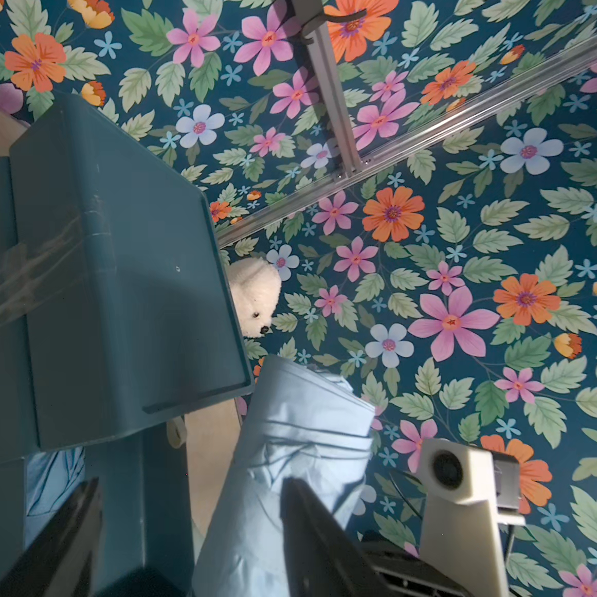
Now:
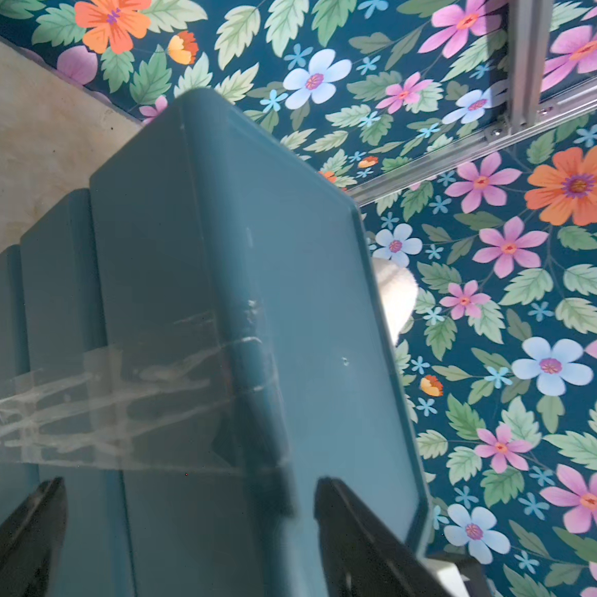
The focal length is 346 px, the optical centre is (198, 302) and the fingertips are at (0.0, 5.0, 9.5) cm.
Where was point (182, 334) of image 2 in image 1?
[61, 216]
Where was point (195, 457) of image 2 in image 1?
[66, 281]
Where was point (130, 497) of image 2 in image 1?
[30, 332]
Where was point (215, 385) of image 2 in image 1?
[75, 237]
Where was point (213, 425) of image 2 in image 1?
[74, 259]
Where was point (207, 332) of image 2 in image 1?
[73, 211]
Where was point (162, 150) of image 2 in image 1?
[52, 128]
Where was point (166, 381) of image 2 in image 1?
[52, 247]
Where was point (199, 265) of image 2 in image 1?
[69, 180]
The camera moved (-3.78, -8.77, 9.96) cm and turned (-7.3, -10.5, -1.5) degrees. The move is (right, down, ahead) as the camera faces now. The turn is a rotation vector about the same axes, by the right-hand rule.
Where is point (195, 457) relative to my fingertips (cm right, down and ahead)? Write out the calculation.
In image 1: (66, 281)
Lens distortion: small
Without the rotation = (66, 281) rotated by (7.3, 10.5, 1.5) degrees = (134, 236)
Shift in y = 236 − 457 = -221 px
Pixels from centre = 236 − 302 = -66 px
Depth = (focal length × move down − pixels from centre × move ahead) ÷ shift = (346 × (-8.77) − (-66) × 9.96) ÷ (-221) = (-3034.42 − (-657.36)) ÷ (-221) = -2377.06 ÷ (-221) = 10.8 cm
Right of the camera ≈ -0.1 cm
Down from the camera ≈ 4.5 cm
From the fingertips = (right, down, depth) − fingertips = (-0.1, 4.5, 10.8) − (0.0, 5.0, 9.5) = (-0.1, -0.5, 1.3) cm
If I closed now, would that point be between the fingertips? maybe
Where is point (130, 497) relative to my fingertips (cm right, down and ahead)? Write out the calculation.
In image 1: (30, 332)
Lens distortion: small
Without the rotation = (30, 332) rotated by (7.3, 10.5, 1.5) degrees = (103, 284)
Shift in y = 284 − 497 = -213 px
Pixels from centre = 284 − 302 = -18 px
Depth = (focal length × move down − pixels from centre × move ahead) ÷ shift = (346 × (-8.77) − (-18) × 9.96) ÷ (-213) = (-3034.42 − (-179.28)) ÷ (-213) = -2855.14 ÷ (-213) = 13.4 cm
Right of the camera ≈ -2.6 cm
Down from the camera ≈ 7.1 cm
From the fingertips = (right, down, depth) − fingertips = (-2.6, 7.1, 13.4) − (0.0, 5.0, 9.5) = (-2.6, 2.1, 3.9) cm
If I closed now, would that point be between the fingertips? no
